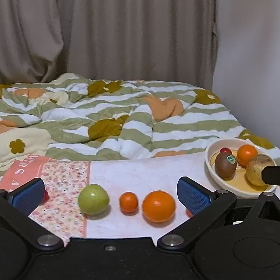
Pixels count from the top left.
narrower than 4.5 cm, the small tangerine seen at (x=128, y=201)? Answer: Yes.
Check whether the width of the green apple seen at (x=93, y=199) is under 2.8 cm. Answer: No.
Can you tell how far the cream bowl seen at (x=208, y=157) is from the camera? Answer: ~45.5 cm.
